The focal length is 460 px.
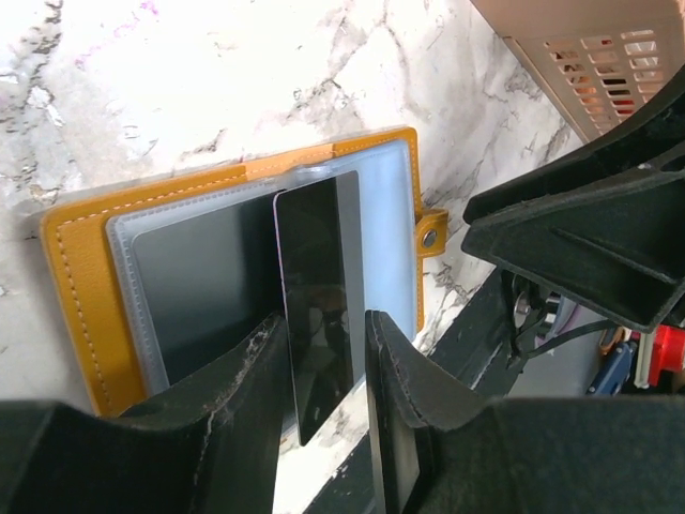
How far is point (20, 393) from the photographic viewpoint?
10.9 centimetres

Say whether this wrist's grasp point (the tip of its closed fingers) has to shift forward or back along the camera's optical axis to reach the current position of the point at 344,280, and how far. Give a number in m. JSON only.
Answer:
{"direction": "forward", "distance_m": 0.025}

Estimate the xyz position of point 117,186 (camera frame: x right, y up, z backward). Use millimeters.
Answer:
(-57, 18, -118)

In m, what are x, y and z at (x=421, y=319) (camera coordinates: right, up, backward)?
(0.042, -0.033, -0.246)

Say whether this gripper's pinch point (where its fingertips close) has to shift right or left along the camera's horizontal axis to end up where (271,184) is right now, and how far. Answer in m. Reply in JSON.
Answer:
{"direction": "left", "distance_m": 0.019}

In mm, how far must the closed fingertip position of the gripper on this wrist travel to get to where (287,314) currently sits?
16

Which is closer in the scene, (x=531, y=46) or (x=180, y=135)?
(x=180, y=135)

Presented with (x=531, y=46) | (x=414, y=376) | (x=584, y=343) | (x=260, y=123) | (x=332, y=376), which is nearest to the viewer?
(x=414, y=376)

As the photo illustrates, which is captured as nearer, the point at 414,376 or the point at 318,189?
the point at 414,376

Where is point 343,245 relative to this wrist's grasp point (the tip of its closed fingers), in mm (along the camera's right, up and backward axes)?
(4, 25, -22)

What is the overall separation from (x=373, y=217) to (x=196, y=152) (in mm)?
78

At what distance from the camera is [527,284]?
358 millimetres

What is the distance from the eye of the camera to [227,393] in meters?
0.08

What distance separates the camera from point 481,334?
1.048ft

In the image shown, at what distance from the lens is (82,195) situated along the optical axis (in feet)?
0.37

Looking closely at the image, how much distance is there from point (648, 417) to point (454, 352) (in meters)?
0.27

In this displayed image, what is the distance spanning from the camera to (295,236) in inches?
6.00

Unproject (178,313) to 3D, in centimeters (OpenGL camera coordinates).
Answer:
(-4.6, -1.6, -13.2)

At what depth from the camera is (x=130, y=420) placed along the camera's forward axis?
0.07m

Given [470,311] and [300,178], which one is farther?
[470,311]

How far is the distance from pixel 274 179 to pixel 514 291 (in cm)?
24.7

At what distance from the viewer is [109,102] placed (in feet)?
0.37

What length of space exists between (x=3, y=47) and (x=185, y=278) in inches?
2.58

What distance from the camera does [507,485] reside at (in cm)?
3.2

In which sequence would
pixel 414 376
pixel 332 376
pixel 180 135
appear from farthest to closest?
pixel 332 376, pixel 180 135, pixel 414 376

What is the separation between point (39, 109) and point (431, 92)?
0.17 meters
